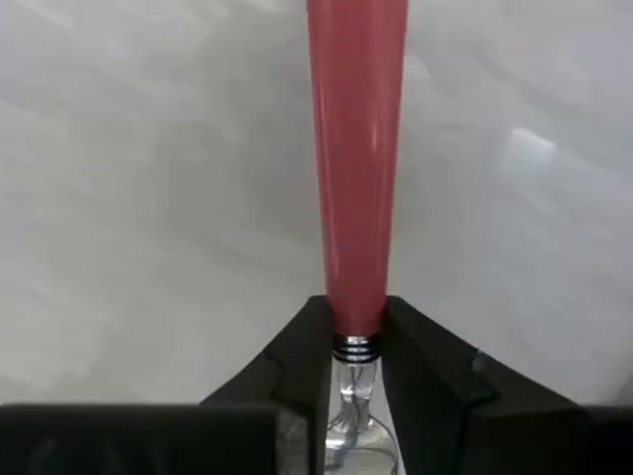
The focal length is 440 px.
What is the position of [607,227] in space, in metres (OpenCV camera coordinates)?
(0.089, -0.003, 0.134)

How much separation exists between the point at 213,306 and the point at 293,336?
0.227 ft

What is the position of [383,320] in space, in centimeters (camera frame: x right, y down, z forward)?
(1.5, 1.8, 9.6)

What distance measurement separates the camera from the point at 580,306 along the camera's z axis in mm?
144

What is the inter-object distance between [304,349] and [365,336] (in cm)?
2.4

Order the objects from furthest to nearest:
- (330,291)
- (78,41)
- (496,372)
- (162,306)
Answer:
(162,306) > (78,41) > (330,291) > (496,372)

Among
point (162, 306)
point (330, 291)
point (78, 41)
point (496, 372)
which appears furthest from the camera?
point (162, 306)

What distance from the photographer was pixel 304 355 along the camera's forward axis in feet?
0.237

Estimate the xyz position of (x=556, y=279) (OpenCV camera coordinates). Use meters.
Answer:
(0.076, 0.013, 0.140)

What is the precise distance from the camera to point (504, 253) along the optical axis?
137 mm

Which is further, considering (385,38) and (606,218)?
(606,218)

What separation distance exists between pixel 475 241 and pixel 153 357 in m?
0.113

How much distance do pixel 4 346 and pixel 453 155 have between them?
0.524 feet

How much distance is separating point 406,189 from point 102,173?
8.9 centimetres

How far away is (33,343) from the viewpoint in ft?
0.483

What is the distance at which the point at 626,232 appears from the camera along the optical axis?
134 mm

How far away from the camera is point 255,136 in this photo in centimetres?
12.3

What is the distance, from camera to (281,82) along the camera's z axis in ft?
0.387

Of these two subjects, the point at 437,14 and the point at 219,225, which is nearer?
the point at 437,14

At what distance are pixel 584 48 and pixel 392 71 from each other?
76 millimetres

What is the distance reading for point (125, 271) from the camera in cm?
13.8

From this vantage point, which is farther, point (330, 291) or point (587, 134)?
point (587, 134)

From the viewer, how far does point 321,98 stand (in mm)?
75
